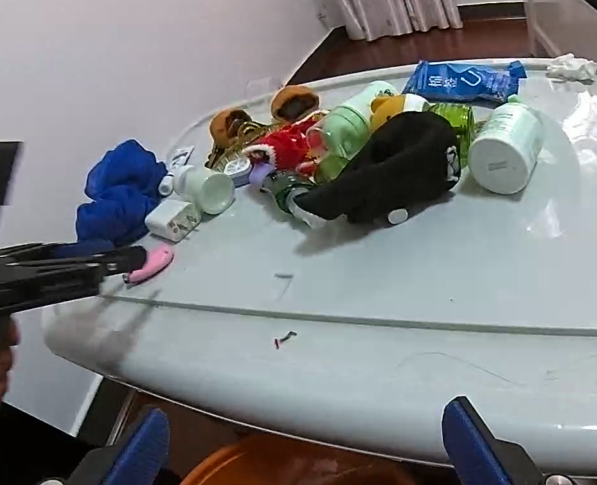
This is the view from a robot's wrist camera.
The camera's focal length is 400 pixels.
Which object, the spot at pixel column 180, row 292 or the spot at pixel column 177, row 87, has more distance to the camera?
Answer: spot at pixel column 177, row 87
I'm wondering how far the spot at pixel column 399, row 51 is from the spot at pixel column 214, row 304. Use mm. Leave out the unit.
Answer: 1693
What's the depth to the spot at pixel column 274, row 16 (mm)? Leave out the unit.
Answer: 1419
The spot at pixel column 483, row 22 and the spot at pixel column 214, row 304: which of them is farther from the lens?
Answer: spot at pixel column 483, row 22
